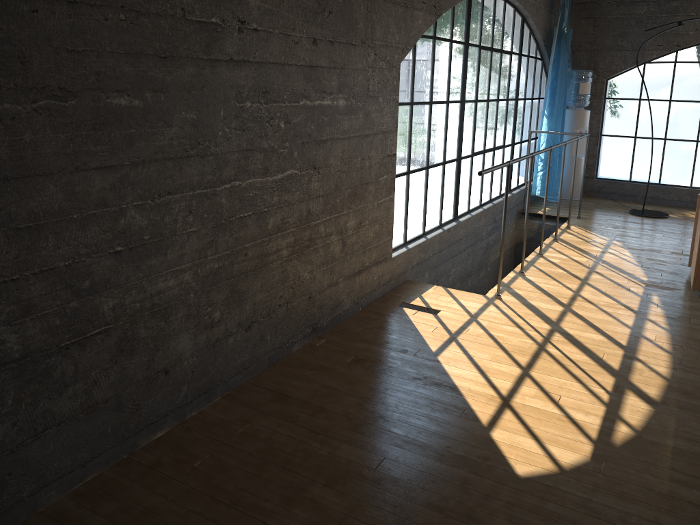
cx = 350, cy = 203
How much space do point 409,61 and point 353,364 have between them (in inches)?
1140

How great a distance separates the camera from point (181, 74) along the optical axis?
6.73ft

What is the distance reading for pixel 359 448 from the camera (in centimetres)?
213

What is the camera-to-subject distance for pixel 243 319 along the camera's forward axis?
2.51 m

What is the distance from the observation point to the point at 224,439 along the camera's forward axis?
2161 millimetres

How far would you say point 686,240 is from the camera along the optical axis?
5.22 meters

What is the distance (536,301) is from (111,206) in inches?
104

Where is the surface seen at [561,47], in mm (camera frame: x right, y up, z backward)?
(2224, 1643, -6341)

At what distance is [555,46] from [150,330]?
559cm

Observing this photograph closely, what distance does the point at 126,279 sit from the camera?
6.42ft

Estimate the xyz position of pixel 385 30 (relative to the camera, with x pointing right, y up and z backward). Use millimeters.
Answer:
(191, 941, -3272)

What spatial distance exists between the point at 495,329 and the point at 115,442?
6.45ft

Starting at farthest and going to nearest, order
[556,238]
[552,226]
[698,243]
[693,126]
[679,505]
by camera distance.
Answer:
[693,126]
[552,226]
[556,238]
[698,243]
[679,505]

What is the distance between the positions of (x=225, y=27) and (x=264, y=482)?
1576 millimetres

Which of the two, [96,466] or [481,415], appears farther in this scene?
[481,415]

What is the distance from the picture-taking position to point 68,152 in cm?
172

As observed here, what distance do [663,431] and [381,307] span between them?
61.7 inches

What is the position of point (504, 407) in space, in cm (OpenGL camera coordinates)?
(62, -82, -243)

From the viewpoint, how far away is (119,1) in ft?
5.92

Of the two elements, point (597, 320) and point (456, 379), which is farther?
point (597, 320)

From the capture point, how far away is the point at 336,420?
90.7 inches

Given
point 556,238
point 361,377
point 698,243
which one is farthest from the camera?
point 556,238

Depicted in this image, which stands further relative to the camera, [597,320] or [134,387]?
[597,320]
